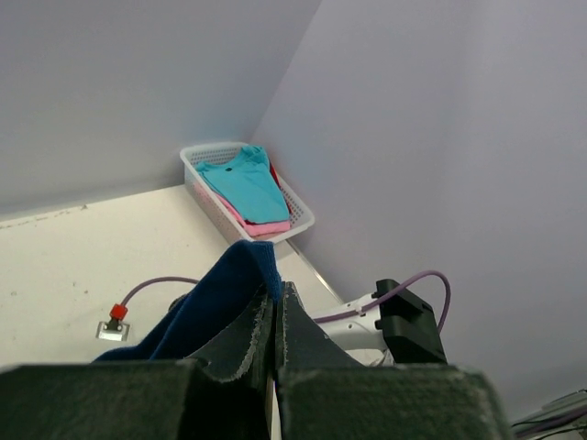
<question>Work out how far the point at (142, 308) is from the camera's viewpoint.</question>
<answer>71.2 cm</answer>
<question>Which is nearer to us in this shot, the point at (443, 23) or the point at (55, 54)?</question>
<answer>the point at (55, 54)</answer>
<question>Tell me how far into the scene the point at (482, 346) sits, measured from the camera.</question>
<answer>84.4 cm</answer>
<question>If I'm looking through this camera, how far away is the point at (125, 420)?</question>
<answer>3.0 cm</answer>
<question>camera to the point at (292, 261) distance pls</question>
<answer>102.1 cm</answer>
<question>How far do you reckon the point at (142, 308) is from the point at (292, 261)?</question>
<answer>43.0 cm</answer>
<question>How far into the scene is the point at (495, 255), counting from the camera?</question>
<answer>77.7 cm</answer>
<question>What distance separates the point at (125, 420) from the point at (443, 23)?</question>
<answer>87.6 cm</answer>
